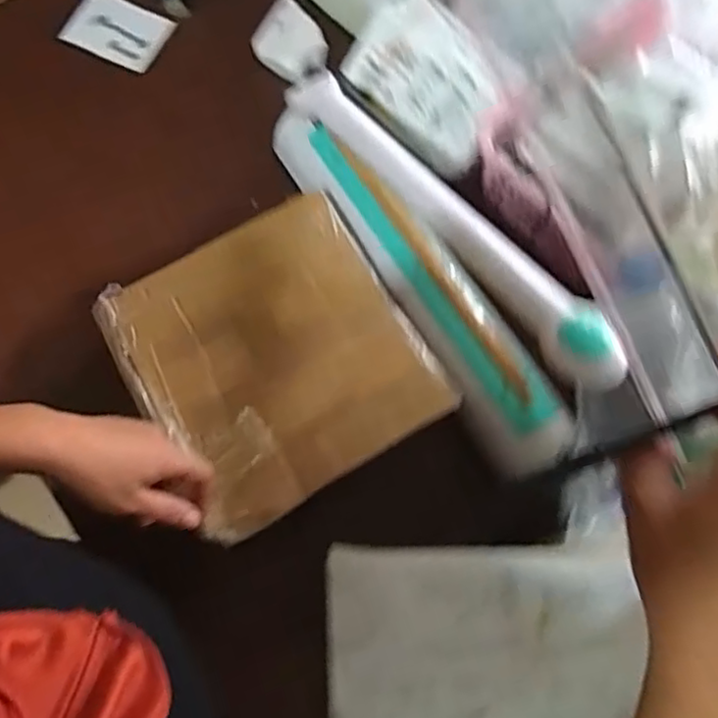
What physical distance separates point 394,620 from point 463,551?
0.075 m

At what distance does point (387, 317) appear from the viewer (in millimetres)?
572

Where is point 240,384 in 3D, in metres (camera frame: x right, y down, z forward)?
(-0.101, 0.022, 0.549)

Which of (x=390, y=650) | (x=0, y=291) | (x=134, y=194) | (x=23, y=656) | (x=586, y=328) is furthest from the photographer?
(x=134, y=194)

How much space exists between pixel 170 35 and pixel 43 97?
0.157 meters

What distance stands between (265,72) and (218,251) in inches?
10.35

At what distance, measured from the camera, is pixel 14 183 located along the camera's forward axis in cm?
69.2

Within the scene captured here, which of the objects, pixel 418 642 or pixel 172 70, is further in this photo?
pixel 172 70

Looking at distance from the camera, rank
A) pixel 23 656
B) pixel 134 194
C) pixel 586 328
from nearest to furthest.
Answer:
1. pixel 23 656
2. pixel 586 328
3. pixel 134 194

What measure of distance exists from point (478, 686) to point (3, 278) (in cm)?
57.8

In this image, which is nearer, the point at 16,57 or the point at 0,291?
the point at 0,291

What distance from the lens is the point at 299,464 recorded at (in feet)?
1.764

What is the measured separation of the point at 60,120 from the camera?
0.724 m

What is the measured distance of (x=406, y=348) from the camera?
56.8 centimetres

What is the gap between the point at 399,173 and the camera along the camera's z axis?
54.3cm

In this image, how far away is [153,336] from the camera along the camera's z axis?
0.555m

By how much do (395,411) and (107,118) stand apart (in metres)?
0.471

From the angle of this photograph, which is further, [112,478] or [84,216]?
[84,216]

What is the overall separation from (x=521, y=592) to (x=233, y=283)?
337 millimetres

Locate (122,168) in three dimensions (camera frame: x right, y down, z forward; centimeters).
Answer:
(-26.0, -20.6, 71.5)

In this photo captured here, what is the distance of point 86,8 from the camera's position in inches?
29.34

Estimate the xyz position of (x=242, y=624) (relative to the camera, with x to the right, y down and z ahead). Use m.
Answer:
(-0.100, 0.223, 0.549)

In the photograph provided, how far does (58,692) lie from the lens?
233mm
